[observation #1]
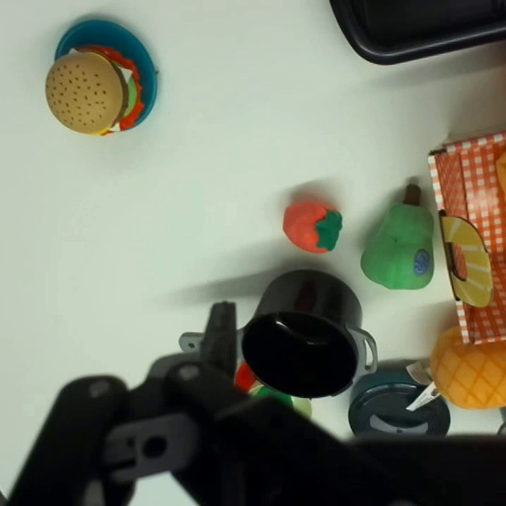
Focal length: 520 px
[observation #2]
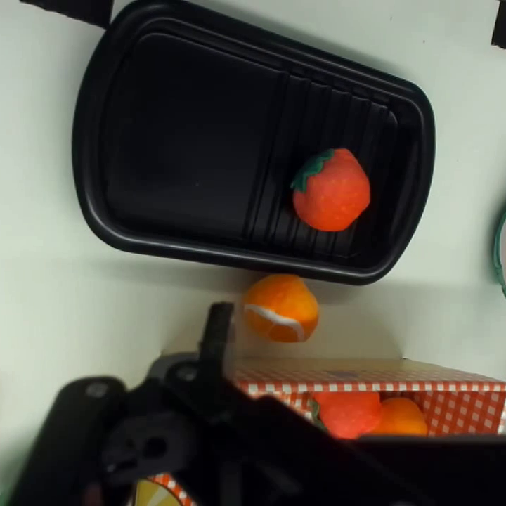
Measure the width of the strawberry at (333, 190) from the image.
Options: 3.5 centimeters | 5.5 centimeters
5.5 centimeters
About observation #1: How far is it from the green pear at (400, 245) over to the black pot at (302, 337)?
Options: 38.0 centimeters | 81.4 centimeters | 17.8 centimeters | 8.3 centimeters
17.8 centimeters
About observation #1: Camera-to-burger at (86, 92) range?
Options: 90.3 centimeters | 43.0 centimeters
43.0 centimeters
